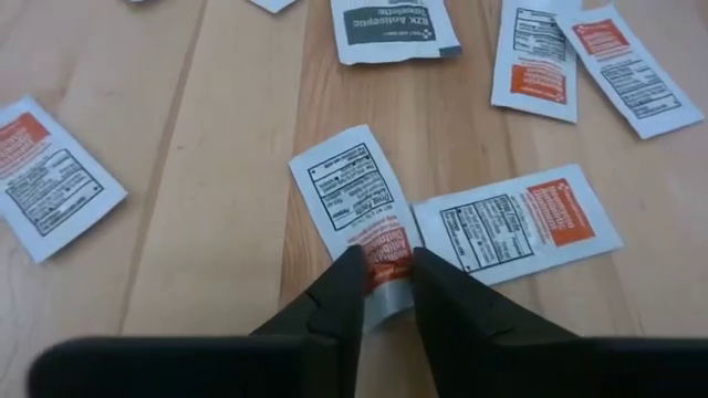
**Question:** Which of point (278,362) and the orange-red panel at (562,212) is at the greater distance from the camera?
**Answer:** orange-red panel at (562,212)

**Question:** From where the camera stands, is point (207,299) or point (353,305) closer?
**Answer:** point (353,305)

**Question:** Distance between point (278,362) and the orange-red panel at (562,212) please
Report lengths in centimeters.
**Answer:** 11.6

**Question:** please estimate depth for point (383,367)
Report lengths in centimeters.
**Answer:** 10.6

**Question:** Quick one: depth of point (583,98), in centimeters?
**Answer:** 14.0

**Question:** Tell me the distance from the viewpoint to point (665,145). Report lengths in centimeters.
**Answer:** 13.2

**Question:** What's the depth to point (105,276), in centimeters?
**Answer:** 11.7

